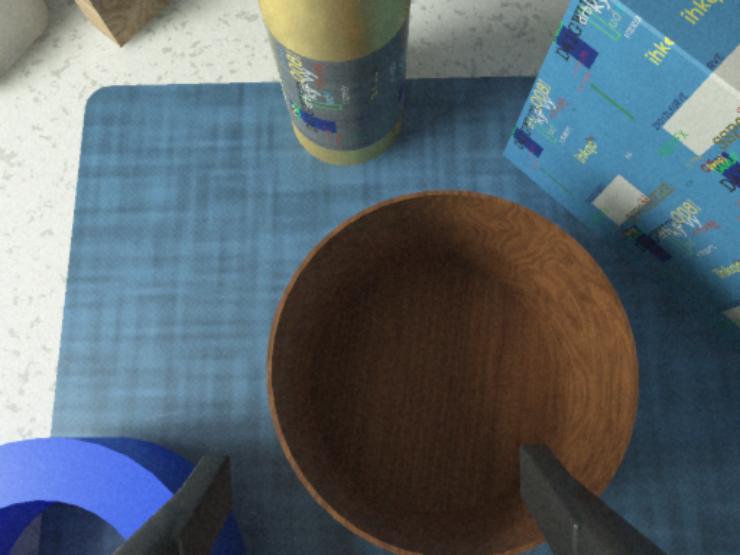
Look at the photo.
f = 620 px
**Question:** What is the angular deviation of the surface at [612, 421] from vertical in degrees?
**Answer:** 2 deg

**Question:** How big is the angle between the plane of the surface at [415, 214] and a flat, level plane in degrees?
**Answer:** 88 deg

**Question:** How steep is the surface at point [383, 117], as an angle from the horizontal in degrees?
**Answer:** 90 deg

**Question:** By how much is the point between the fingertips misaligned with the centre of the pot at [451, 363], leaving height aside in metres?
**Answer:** 0.037 meters

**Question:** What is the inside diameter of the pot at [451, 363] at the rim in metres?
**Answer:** 0.105 meters

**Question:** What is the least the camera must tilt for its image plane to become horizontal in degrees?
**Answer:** 14 deg

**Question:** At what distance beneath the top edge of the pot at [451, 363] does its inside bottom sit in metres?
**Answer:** 0.067 meters

